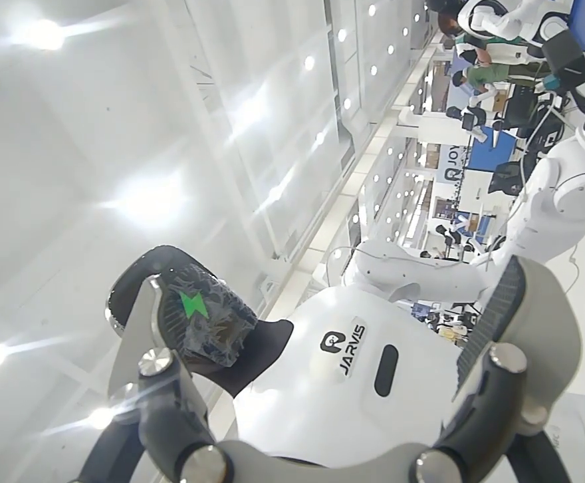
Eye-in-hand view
Which is nearest the camera out of the spot at (x=33, y=369) and the spot at (x=197, y=19)?
(A) the spot at (x=197, y=19)
(B) the spot at (x=33, y=369)
Answer: B
depth check: the spot at (x=401, y=223) vs the spot at (x=117, y=138), which is farther
(A) the spot at (x=401, y=223)
(B) the spot at (x=117, y=138)
Answer: A
Range to the spot at (x=11, y=391)?
(A) 1.6 m
(B) 2.9 m
(C) 0.9 m
(D) 5.3 m
Answer: B
Quick one: depth of the spot at (x=52, y=244)?
(A) 10.4 m
(B) 4.6 m
(C) 3.1 m
(D) 6.9 m
Answer: C
please estimate depth for the spot at (x=84, y=44)
(A) 1.9 m
(B) 3.0 m
Answer: B
How far do you reckon the spot at (x=11, y=391) is from the spot at (x=52, y=244)?
(A) 1.5 m
(B) 0.8 m
Answer: A
